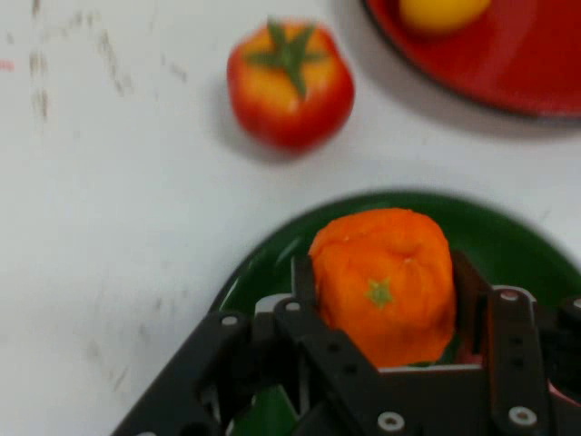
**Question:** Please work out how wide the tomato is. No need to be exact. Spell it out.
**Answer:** sixty-four millimetres

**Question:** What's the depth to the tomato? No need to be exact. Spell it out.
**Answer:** two hundred eighty-six millimetres

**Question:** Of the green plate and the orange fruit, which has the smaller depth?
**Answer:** the orange fruit

